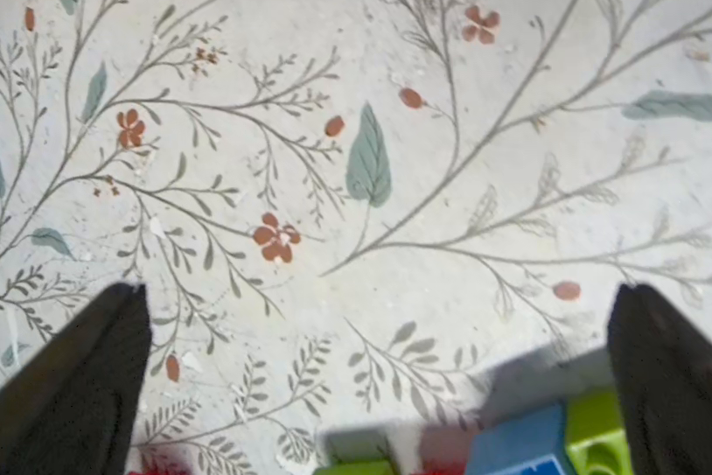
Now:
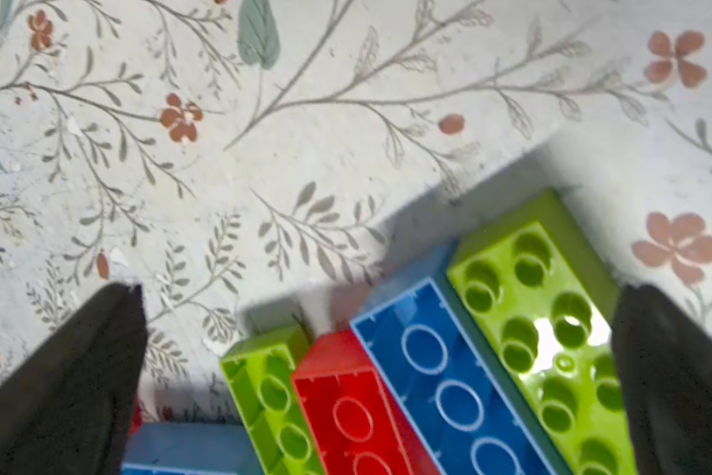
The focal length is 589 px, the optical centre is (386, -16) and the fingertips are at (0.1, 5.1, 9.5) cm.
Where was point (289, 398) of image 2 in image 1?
out of view
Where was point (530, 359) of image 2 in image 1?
out of view
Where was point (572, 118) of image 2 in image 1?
[693, 305]
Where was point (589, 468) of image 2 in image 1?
out of view
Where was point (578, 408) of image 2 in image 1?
out of view
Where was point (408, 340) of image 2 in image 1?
out of view
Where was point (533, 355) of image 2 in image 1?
out of view
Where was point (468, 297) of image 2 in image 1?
out of view
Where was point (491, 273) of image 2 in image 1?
[613, 457]
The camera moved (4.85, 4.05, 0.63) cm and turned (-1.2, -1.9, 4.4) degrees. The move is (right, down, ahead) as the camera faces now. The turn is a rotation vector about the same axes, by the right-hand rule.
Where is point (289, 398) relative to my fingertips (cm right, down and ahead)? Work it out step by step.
Match in image 1: out of view, so can't triangulate
Depth: about 19.6 cm
Right of the camera: about -3.2 cm
Down from the camera: about 12.9 cm
Offset = (right, down, depth) - fingertips = (-3.2, 12.9, 19.6) - (0.1, 5.1, 9.5) = (-3.3, 7.8, 10.1) cm
Is that point where the fingertips would close? no
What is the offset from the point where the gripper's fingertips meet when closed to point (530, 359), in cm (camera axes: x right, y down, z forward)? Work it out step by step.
Match in image 1: out of view, so can't triangulate
Depth: about 15.1 cm
Right of the camera: about 3.7 cm
Down from the camera: about 9.0 cm
Offset = (right, down, depth) - fingertips = (3.7, 9.0, 15.1) - (0.1, 5.1, 9.5) = (3.6, 3.9, 5.6) cm
Is that point where the fingertips would close? no
